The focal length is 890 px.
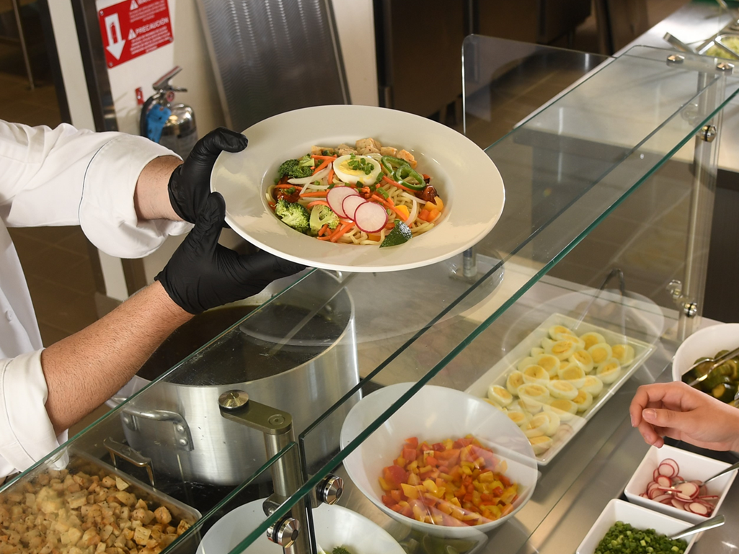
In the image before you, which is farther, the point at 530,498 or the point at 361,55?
the point at 361,55

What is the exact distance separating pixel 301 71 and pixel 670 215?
8.28 feet

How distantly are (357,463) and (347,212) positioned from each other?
342 mm

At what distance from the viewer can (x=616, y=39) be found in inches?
241

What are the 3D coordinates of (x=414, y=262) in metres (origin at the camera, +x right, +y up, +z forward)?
(0.05, 0.02, 1.08)

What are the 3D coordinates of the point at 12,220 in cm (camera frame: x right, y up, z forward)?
(-72, 11, 186)

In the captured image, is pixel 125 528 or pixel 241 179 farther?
pixel 241 179

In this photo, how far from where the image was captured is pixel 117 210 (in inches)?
65.3

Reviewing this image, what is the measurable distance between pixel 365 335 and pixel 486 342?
1.15 ft

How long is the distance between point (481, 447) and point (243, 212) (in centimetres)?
54

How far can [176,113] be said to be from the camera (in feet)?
11.2

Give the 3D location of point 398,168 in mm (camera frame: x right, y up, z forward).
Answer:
(43, 161, 1320)

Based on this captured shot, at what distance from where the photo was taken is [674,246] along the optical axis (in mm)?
1835

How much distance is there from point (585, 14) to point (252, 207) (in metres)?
6.02

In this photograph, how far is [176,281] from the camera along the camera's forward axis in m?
1.27

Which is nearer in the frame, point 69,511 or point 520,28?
point 69,511

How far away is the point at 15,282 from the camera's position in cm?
182

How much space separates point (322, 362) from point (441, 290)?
0.20 metres

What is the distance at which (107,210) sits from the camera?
167 centimetres

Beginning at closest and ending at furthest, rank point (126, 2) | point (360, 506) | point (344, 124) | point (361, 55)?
point (360, 506) → point (344, 124) → point (126, 2) → point (361, 55)

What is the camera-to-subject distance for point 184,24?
3.55 m

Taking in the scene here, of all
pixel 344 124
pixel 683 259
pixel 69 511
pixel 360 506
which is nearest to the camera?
pixel 69 511

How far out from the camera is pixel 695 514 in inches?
59.8
